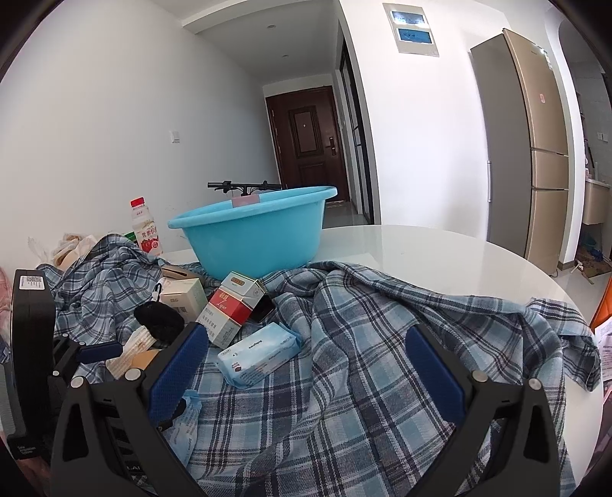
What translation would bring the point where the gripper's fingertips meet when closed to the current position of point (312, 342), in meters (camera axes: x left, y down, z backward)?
(-0.006, 0.041, -0.073)

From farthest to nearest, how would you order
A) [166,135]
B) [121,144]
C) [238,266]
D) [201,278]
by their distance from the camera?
[166,135] > [121,144] > [201,278] > [238,266]

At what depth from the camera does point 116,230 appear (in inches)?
31.60

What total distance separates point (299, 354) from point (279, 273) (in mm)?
121

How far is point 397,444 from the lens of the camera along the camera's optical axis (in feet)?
0.377

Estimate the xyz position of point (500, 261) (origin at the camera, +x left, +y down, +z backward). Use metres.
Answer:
(-0.332, 0.008, -0.298)

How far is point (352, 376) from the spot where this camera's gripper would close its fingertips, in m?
0.091

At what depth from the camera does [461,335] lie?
0.525 feet

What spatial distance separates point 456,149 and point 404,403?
1.751 meters

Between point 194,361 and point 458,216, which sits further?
point 458,216

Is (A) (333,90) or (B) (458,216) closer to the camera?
(B) (458,216)

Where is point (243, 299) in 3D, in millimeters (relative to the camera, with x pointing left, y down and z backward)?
(68, 47, -250)

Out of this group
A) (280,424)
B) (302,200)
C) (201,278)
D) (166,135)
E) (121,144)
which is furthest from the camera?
(166,135)

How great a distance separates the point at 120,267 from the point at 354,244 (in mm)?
521

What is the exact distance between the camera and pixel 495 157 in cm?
115.2

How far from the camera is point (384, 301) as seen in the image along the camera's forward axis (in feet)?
0.793

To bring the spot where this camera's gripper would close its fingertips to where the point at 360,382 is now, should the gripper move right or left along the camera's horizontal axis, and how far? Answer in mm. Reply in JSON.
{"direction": "right", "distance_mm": 46}

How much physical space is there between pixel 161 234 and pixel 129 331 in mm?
1053

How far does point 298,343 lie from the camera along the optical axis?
8.66 inches

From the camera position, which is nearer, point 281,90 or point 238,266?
point 238,266

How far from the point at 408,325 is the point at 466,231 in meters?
1.793

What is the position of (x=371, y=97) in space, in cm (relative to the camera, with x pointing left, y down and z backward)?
(-43.9, -103.8, -123.5)

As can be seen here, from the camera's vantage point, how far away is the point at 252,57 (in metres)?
2.185

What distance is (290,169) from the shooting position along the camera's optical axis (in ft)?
13.404

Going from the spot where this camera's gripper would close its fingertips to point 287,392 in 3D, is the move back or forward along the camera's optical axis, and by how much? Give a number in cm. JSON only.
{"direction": "forward", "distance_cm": 5.1}

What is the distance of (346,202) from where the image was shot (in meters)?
4.172

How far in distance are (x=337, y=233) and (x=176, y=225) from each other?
1.161ft
